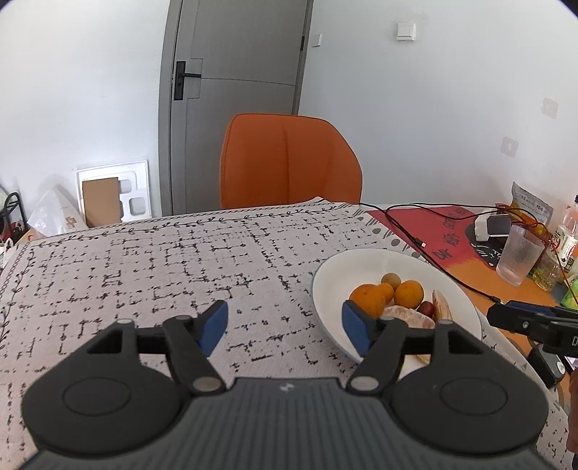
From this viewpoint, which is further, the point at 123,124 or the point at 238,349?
the point at 123,124

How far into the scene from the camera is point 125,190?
137.8cm

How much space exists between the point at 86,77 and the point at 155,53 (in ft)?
1.38

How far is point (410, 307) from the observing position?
281 mm

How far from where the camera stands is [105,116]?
3.735 feet

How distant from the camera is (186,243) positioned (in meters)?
0.37

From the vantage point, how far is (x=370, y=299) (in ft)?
0.88

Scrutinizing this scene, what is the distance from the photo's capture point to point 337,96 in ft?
4.17

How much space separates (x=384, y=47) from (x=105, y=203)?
1.68 metres

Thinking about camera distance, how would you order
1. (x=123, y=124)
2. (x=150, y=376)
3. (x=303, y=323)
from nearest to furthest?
(x=150, y=376) → (x=303, y=323) → (x=123, y=124)

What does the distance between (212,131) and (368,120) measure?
2.954ft

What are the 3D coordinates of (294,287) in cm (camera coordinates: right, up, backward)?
(0.9, -5.5, -32.1)

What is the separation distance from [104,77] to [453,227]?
67.73 inches

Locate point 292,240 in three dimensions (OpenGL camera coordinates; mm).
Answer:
(8, 1, -409)

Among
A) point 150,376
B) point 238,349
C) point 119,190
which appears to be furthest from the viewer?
point 119,190

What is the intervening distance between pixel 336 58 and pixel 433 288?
138.1 centimetres

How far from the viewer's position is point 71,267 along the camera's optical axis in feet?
0.93

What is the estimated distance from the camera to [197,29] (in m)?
1.10

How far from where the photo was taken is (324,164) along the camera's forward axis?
832mm

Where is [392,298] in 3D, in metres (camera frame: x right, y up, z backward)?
(0.123, -0.067, -0.293)

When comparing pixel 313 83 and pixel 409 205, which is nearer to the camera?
pixel 409 205

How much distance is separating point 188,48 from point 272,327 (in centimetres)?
155.4

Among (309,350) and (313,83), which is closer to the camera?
(309,350)
